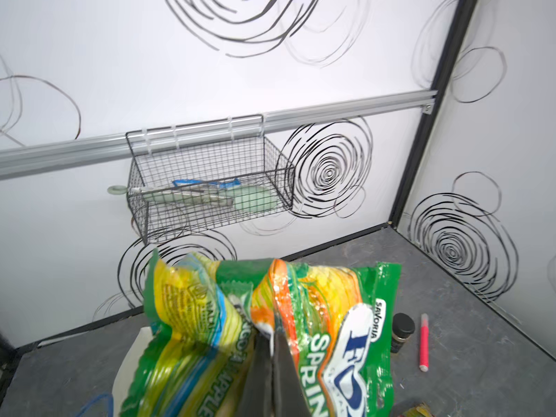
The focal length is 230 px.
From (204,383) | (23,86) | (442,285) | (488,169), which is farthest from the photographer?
(442,285)

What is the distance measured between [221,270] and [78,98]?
18.61 inches

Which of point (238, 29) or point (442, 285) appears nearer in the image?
point (238, 29)

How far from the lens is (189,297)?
0.088 meters

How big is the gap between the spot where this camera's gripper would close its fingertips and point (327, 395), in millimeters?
38

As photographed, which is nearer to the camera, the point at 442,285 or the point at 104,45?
the point at 104,45

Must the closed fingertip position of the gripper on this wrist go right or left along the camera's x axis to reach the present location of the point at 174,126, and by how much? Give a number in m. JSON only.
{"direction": "left", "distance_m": 0.193}

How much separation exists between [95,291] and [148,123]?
0.438 metres

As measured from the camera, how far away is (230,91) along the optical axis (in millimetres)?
475

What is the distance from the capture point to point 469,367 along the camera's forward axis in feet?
1.655

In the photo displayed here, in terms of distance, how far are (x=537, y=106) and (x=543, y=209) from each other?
0.682 ft

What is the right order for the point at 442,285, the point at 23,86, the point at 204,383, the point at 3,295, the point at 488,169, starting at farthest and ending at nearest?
the point at 442,285
the point at 488,169
the point at 3,295
the point at 23,86
the point at 204,383

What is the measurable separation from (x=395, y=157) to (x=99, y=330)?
0.960m

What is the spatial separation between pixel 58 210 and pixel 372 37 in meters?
0.763

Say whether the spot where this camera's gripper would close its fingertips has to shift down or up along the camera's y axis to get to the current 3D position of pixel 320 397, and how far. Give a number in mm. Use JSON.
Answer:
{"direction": "down", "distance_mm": 25}

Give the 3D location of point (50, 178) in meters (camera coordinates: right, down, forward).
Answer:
(-0.438, -0.053, 0.438)

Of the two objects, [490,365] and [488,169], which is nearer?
[490,365]

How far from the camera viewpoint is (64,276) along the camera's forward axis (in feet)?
1.768

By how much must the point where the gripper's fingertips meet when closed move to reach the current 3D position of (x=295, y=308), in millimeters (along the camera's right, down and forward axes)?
(10, -11, 8)

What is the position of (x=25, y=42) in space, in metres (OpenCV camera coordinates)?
(-0.372, -0.229, 0.338)

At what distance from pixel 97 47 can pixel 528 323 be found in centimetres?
107.6

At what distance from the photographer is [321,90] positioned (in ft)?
1.805

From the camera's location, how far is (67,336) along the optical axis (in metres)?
0.563

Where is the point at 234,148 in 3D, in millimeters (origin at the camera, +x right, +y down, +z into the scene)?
(-97, -123, 511)

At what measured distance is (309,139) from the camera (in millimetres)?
612

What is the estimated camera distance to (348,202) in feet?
2.593

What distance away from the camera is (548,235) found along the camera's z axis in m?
0.528
